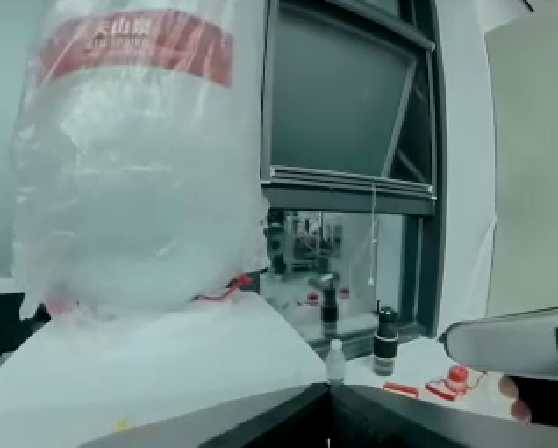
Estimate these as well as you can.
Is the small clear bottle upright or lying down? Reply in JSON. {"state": "upright"}
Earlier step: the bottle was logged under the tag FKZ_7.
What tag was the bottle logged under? The bottle was logged under the tag FKZ_7.
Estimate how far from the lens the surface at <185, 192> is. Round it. approximately 21 cm
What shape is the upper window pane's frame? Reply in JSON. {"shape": "rectangular"}
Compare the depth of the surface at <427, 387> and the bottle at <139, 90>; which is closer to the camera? the bottle at <139, 90>
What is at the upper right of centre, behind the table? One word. Window
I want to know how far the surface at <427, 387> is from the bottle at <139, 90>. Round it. approximately 90 cm
